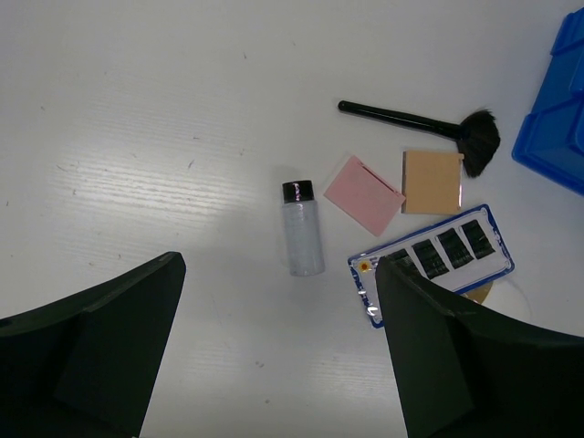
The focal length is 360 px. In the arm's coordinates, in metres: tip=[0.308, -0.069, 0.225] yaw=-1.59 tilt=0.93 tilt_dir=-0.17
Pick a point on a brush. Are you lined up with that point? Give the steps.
Brush: pixel (477, 139)
Going straight down, the gripper lands at: (244, 244)
Offset right in the image ≈ 0.252 m
Offset up in the image ≈ 0.117 m
Image right, in the arm's axes = (cos(yaw), sin(yaw)) = (cos(-1.59), sin(-1.59)) = (-0.019, -1.000)
Image up, in the arm's axes = (-sin(yaw), cos(yaw)) = (1.000, -0.019)
Move = offset right · image right + offset up · image up = 0.252 · (-0.019, -1.000) + 0.117 · (1.000, -0.019) = (0.112, -0.254) m
Target = tip + move = (0.308, -0.069) + (0.112, -0.254) = (0.420, -0.323) m
Length of the move = √(0.112² + (-0.254)²) = 0.278 m
Lined up (within 0.02 m)? 0.278 ≥ 0.02, so no
